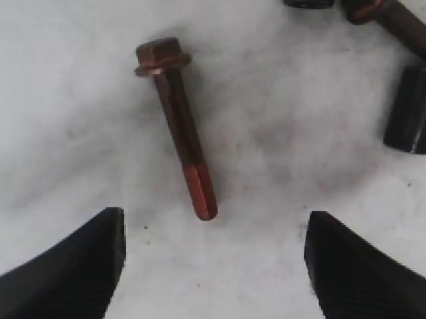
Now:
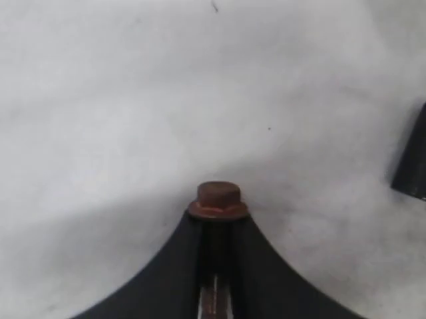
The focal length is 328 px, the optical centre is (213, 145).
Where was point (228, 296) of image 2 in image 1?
moved
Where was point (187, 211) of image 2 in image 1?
on the gripper
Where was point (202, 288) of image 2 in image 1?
moved
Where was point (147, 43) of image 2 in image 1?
out of view
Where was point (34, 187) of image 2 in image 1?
out of view
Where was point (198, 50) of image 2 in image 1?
out of view
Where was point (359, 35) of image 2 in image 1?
out of view
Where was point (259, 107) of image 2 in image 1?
out of view
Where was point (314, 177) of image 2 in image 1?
[221, 27]
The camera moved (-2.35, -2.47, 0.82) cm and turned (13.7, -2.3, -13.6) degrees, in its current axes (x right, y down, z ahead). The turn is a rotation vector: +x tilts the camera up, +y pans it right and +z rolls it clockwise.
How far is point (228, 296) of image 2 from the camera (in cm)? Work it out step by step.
Same point in image 1: it moved, so can't triangulate
Estimated depth ≈ 11.2 cm
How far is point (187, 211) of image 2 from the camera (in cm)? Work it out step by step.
Same point in image 1: it moves with the camera, so can't triangulate
Estimated depth ≈ 11.1 cm
